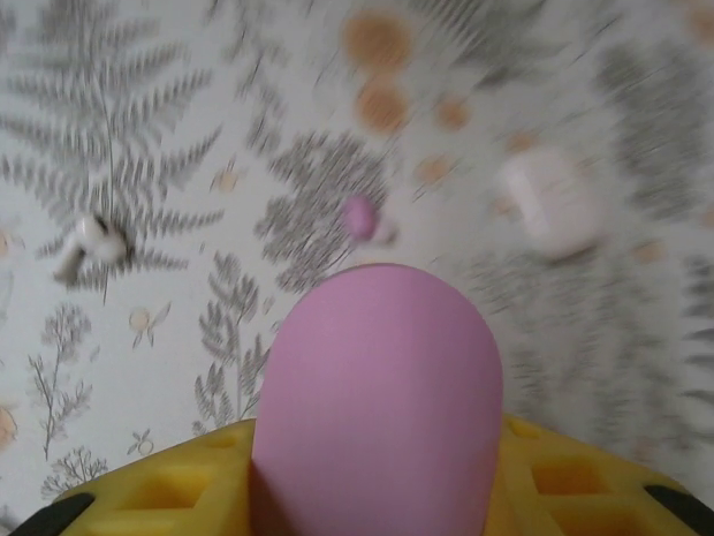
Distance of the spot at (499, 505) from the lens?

6.4 centimetres.

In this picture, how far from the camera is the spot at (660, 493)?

6.1 centimetres.

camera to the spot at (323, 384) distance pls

7.1 centimetres.

